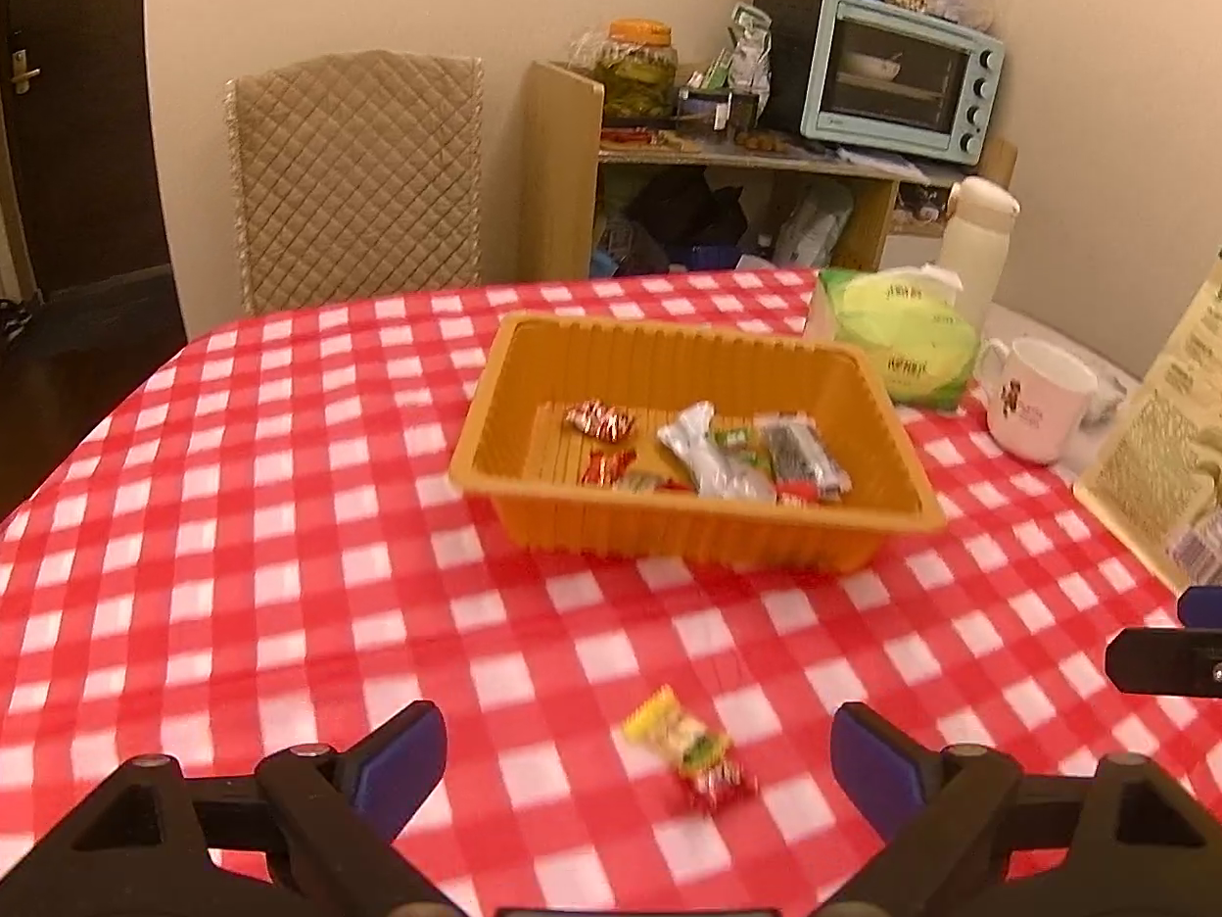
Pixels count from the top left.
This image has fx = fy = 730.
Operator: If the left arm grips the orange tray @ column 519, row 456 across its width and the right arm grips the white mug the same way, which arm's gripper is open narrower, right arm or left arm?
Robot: right arm
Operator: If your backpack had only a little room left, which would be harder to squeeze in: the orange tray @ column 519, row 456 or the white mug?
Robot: the orange tray
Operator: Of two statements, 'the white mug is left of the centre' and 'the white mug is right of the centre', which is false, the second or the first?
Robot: the first
